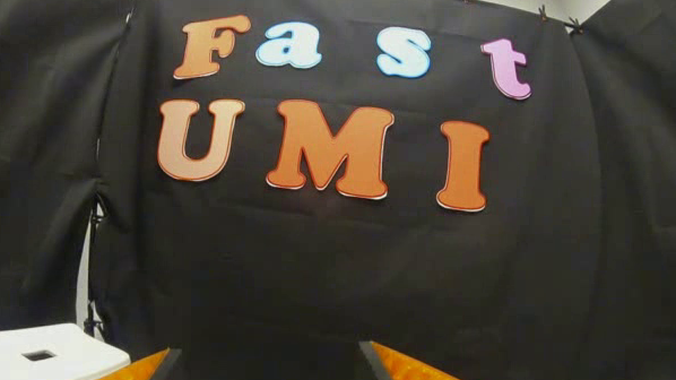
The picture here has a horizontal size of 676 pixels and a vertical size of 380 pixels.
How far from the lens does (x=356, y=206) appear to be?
108.9 cm

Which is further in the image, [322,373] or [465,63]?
[465,63]

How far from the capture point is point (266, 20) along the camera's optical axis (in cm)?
127.2

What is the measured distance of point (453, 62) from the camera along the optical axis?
47.09 inches

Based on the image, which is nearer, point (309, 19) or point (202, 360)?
point (202, 360)

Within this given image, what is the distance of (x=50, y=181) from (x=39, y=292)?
1.444 ft

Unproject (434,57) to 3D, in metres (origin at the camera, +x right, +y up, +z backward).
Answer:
(0.355, 0.530, -1.201)

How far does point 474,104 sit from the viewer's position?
1.157 metres

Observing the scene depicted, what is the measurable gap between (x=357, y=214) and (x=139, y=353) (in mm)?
1005

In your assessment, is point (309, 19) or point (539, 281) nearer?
point (539, 281)

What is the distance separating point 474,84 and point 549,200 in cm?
50.8

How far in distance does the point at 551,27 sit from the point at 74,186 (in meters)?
2.061

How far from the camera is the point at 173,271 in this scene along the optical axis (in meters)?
1.107

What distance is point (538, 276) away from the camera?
1034 mm

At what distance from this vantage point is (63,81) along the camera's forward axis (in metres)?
1.022

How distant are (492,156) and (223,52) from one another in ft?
3.385

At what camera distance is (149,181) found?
1188 millimetres

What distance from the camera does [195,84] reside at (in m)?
1.231

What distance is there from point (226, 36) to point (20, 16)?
2.607 feet

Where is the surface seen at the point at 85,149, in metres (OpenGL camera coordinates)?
(-0.928, 0.185, -1.141)

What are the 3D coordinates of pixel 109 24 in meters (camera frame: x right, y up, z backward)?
(-0.942, 0.847, -1.224)
